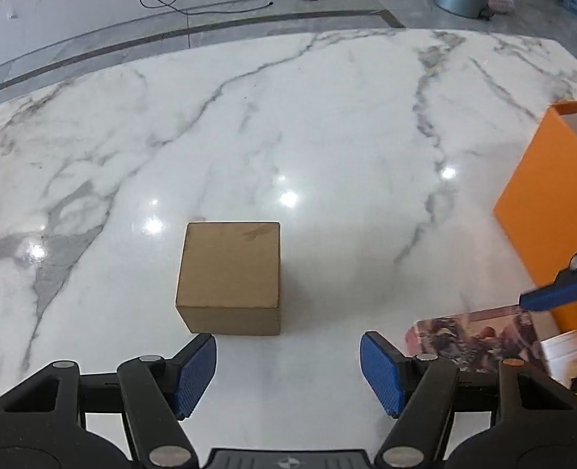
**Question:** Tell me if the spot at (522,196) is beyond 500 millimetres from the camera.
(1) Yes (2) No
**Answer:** (2) No

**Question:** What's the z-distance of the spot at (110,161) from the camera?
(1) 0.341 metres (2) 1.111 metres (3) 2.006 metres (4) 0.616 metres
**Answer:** (1) 0.341 metres

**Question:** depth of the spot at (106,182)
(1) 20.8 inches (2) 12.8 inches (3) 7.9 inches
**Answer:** (2) 12.8 inches

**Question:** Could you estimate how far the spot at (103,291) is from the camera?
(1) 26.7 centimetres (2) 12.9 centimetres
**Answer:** (1) 26.7 centimetres

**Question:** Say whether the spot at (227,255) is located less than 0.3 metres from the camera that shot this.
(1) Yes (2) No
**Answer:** (1) Yes

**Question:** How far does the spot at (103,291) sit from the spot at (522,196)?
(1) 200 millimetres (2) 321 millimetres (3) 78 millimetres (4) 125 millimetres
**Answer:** (2) 321 millimetres

